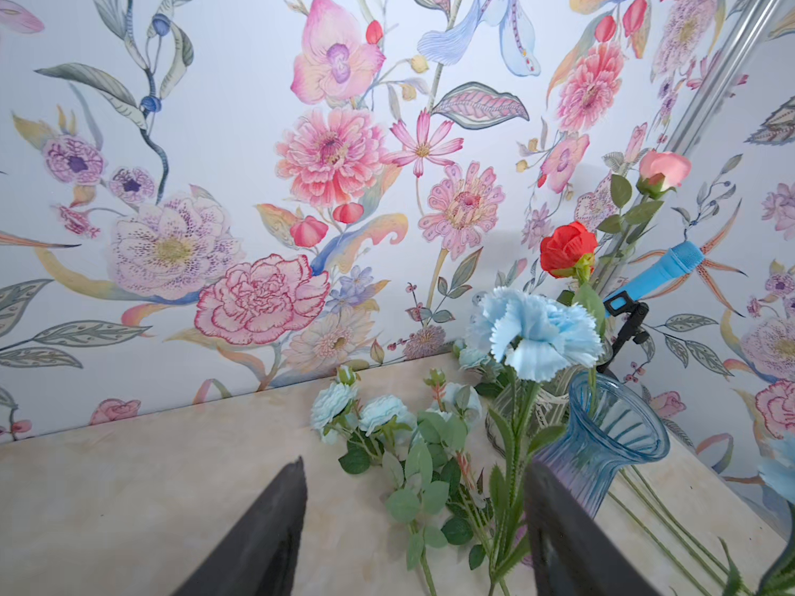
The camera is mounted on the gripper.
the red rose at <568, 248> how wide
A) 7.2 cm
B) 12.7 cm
A
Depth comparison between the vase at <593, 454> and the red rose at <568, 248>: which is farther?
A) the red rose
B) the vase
A
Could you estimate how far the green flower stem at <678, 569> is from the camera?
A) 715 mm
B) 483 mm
B
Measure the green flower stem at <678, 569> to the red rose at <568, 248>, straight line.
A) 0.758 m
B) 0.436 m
B
